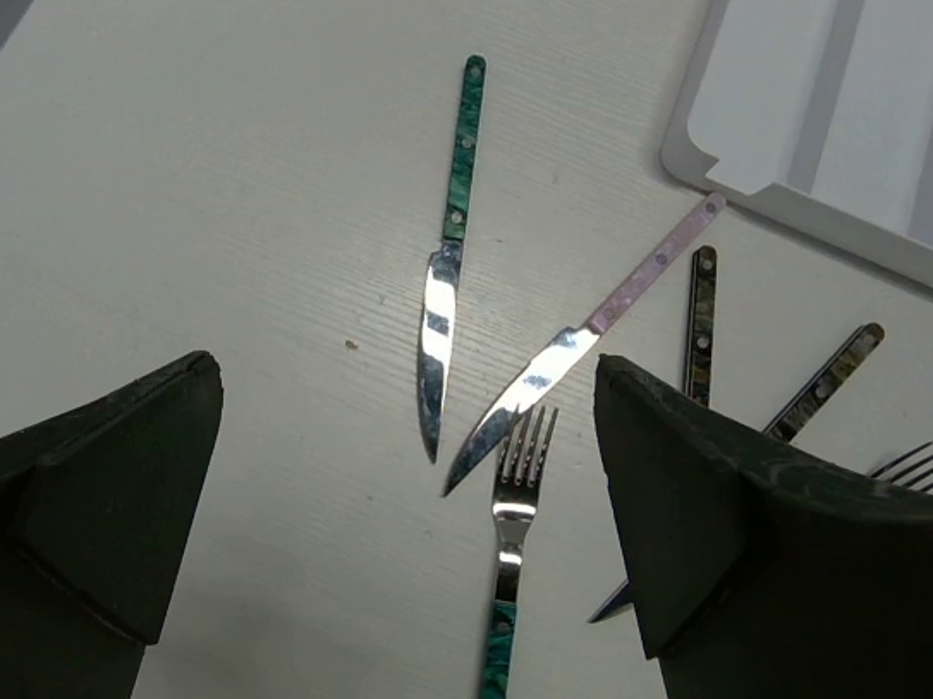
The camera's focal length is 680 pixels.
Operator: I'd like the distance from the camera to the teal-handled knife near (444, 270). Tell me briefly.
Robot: Roughly 37.3 centimeters from the viewpoint.
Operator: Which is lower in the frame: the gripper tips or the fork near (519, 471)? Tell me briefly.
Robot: In the frame, the fork near (519, 471) appears lower than the gripper tips.
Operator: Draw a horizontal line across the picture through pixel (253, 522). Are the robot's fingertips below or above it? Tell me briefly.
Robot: In the picture, the robot's fingertips are above pixel (253, 522).
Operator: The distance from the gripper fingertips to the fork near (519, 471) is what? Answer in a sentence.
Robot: The fingertips are 22.3 centimeters from the fork near (519, 471).
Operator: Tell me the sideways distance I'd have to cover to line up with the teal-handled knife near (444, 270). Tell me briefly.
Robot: Roughly 1.3 centimeters right for the teal-handled knife near (444, 270).
